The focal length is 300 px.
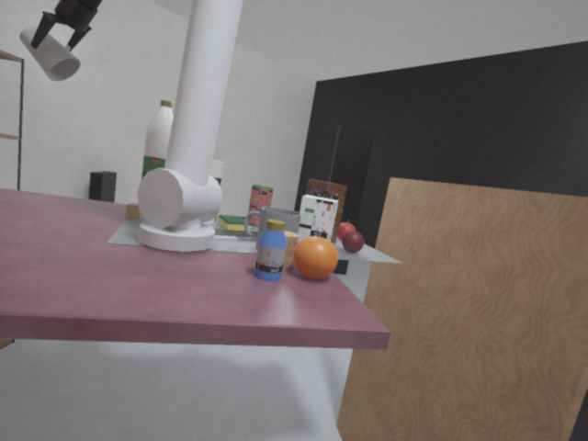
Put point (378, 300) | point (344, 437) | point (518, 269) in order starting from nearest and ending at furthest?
point (518, 269) < point (378, 300) < point (344, 437)

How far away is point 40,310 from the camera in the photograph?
307 millimetres

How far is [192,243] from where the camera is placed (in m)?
0.560

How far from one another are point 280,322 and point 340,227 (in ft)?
1.891

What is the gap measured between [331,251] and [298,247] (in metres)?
0.058

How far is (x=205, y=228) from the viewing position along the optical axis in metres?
0.625

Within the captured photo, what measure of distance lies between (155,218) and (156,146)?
0.355 metres

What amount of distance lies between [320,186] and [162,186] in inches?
16.80

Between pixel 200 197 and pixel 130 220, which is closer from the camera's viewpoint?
pixel 200 197

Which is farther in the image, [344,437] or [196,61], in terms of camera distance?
[344,437]

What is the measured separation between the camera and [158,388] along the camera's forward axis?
1.297 meters

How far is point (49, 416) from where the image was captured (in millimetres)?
1082

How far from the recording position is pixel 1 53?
114.4cm

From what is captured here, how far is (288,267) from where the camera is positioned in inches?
22.89

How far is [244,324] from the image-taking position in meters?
0.350

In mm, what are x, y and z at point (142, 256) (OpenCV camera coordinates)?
(-251, 60, 505)

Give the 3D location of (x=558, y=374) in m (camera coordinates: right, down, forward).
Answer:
(0.445, 0.259, 0.513)
